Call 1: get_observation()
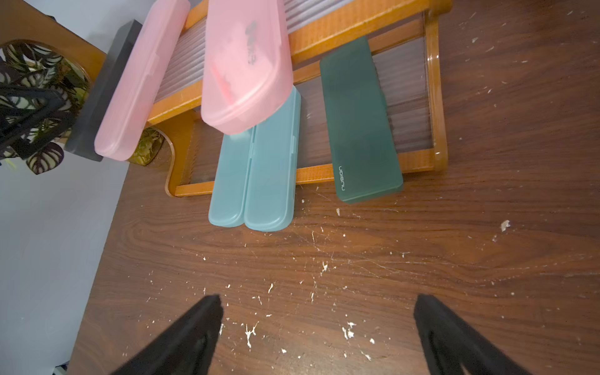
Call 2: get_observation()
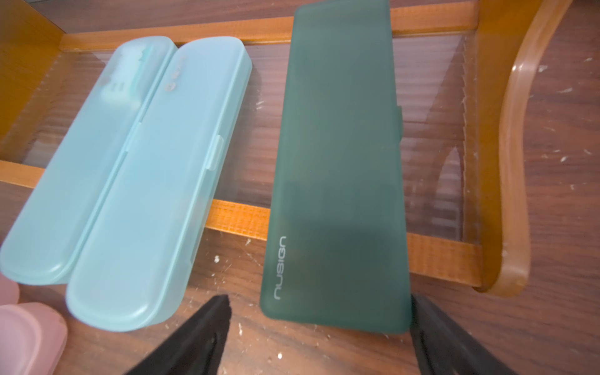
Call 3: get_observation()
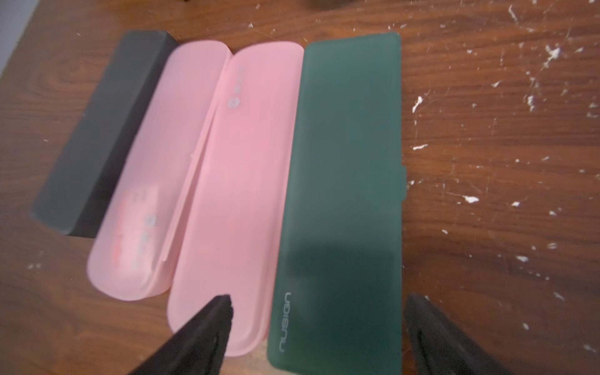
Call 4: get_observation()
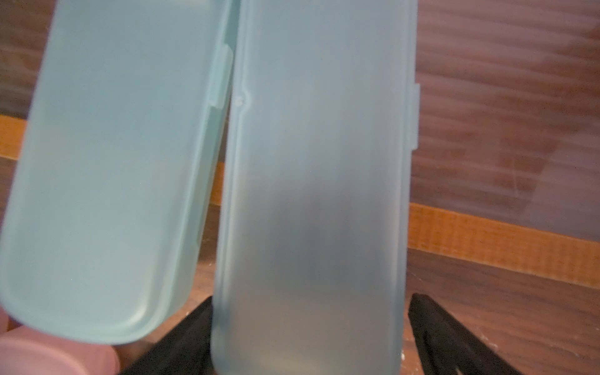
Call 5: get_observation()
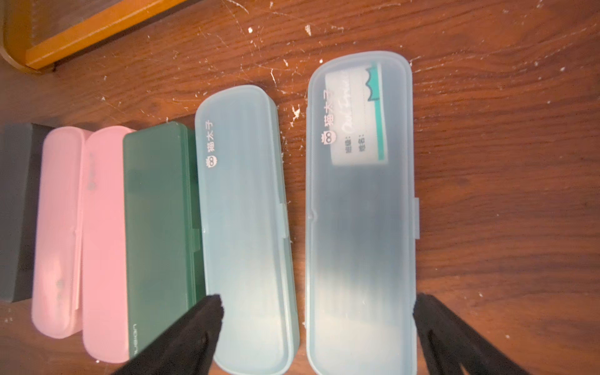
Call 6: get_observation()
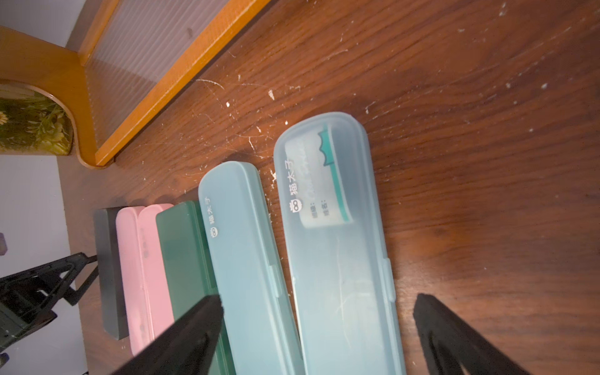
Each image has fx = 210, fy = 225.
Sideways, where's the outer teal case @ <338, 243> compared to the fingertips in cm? right by 2.0cm
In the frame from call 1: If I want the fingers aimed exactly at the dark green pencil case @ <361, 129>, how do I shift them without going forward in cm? right by 5.7cm; up by 3.7cm
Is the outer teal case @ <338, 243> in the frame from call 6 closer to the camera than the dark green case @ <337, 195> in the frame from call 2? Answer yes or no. no
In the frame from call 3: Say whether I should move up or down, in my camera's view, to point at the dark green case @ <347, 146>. up
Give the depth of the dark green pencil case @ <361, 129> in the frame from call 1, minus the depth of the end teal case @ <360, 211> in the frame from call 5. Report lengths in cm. 9.0cm
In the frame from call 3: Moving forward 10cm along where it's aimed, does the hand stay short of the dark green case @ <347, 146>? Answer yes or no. no
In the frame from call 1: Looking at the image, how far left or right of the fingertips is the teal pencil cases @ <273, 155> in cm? left by 5.3cm
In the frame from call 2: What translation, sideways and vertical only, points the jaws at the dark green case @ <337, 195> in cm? right by 1.5cm; up by 3.4cm
